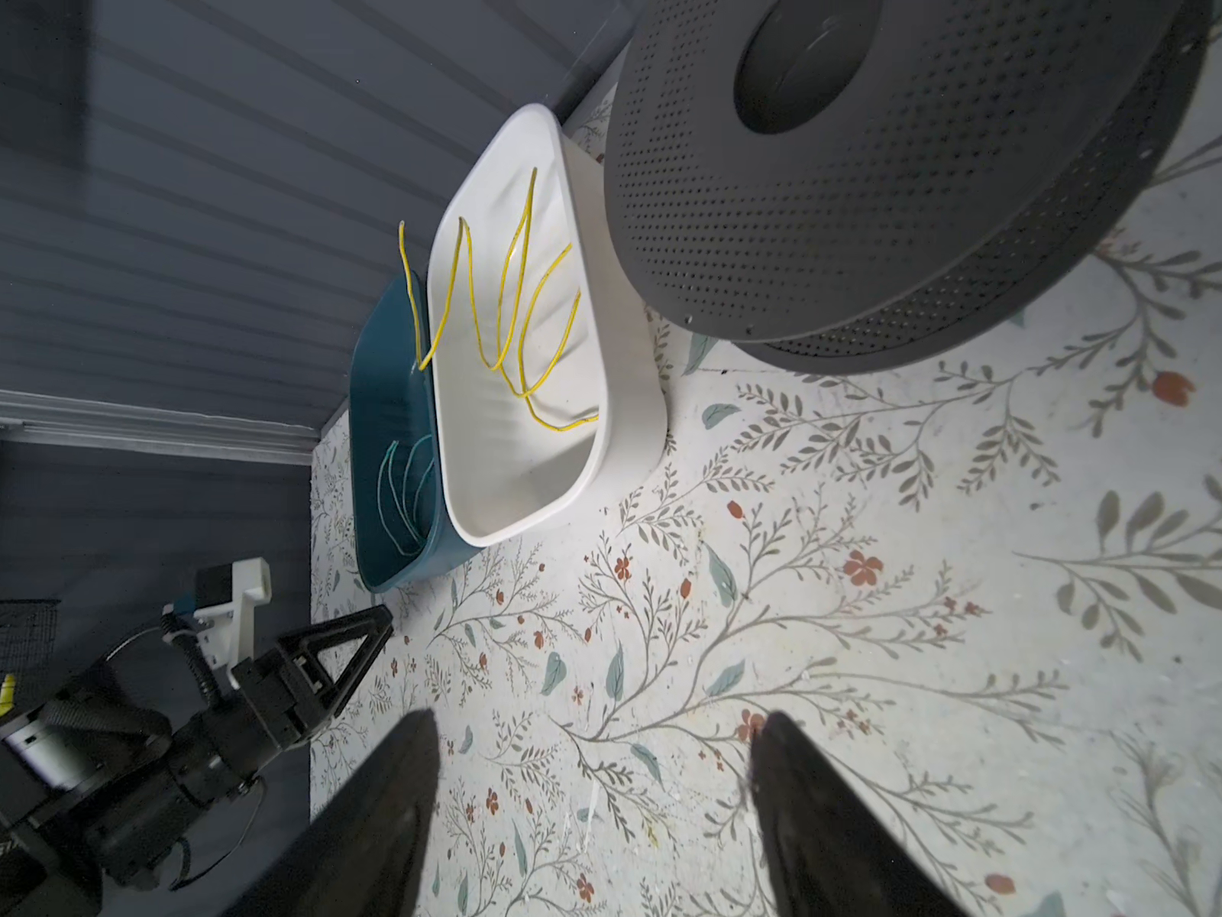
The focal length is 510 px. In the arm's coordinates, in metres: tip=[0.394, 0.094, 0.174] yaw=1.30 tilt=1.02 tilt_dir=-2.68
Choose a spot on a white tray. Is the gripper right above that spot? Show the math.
White tray: at (528, 475)
Going straight down, the gripper lands at: (891, 647)
Offset right in the image ~ -0.233 m
Offset up in the image ~ 0.093 m
Image right, in the arm's axes = (cos(yaw), sin(yaw)) = (cos(1.30), sin(1.30)) = (0.267, 0.964)
Image up, in the arm's axes = (-sin(yaw), cos(yaw)) = (-0.964, 0.267)
Move = offset right * image right + offset up * image up = -0.233 * (0.267, 0.964) + 0.093 * (-0.964, 0.267) = (-0.152, -0.200) m
New position = tip + move = (0.394, 0.094) + (-0.152, -0.200) = (0.242, -0.106) m
Length of the move = sqrt((-0.152)**2 + (-0.200)**2) = 0.251 m
Lined up (within 0.02 m)? 0.251 >= 0.02, so no
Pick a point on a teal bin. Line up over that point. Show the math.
Teal bin: at (391, 526)
Going straight down, the gripper lands at: (891, 647)
Offset right in the image ~ -0.408 m
Offset up in the image ~ 0.066 m
Image right, in the arm's axes = (cos(yaw), sin(yaw)) = (cos(1.30), sin(1.30)) = (0.267, 0.964)
Image up, in the arm's axes = (-sin(yaw), cos(yaw)) = (-0.964, 0.267)
Move = offset right * image right + offset up * image up = -0.408 * (0.267, 0.964) + 0.066 * (-0.964, 0.267) = (-0.173, -0.376) m
New position = tip + move = (0.394, 0.094) + (-0.173, -0.376) = (0.221, -0.282) m
Length of the move = sqrt((-0.173)**2 + (-0.376)**2) = 0.414 m
Lined up already (within 0.02 m)? 0.414 >= 0.02, so no
